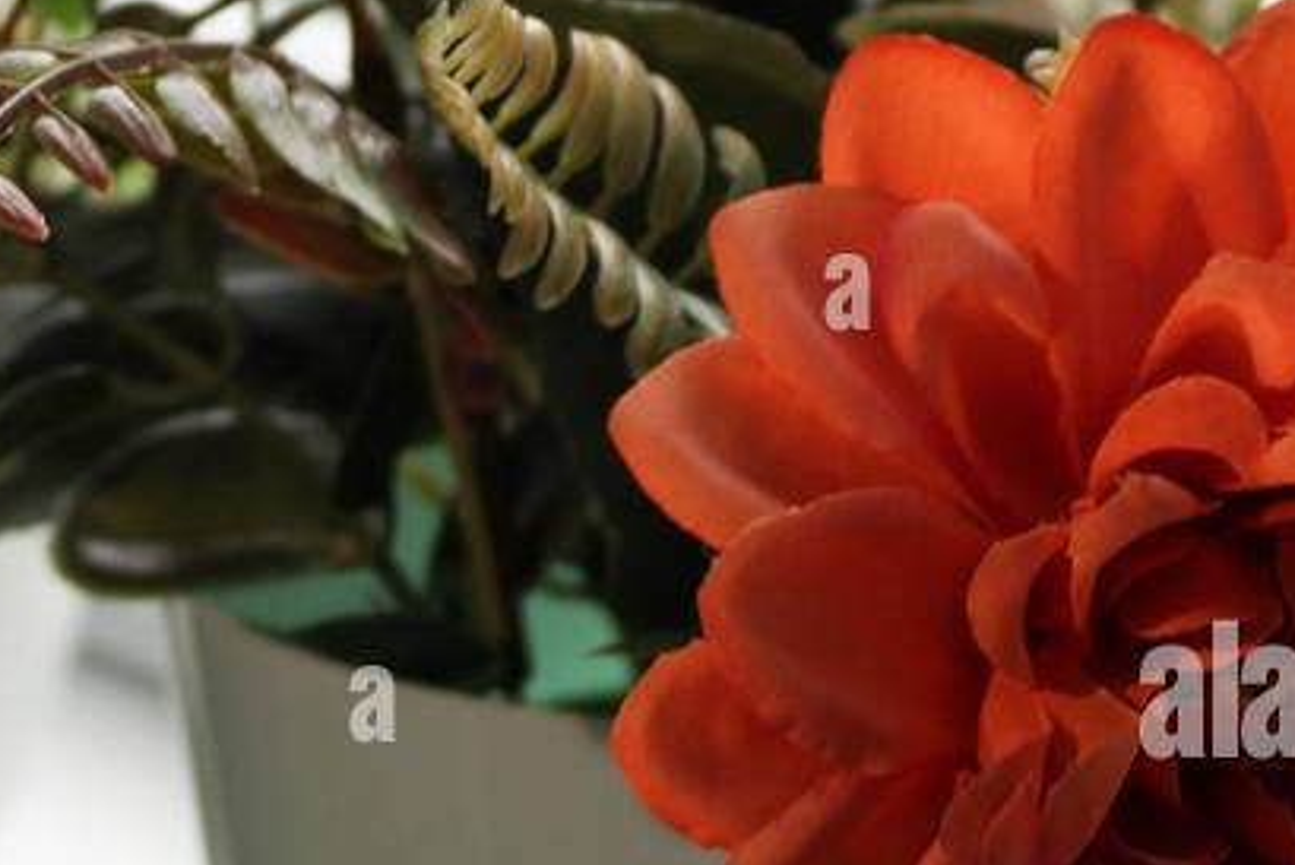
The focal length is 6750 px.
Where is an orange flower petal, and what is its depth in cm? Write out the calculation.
Location: (1141, 191)
Endpoints: (1090, 429), (1173, 30)
Size in the image = √((1173 − 1090)² + (429 − 30)²) = 408 px
Actual size ≈ 3.6 cm
Distance = focal length × actual size / size in the image = 6750 × 3.6 / 408 = 59.6 cm
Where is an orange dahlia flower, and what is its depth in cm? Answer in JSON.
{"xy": [1131, 537], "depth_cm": 58.1}
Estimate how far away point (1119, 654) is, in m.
0.587
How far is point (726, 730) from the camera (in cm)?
59.7
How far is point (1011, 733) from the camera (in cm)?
58.2
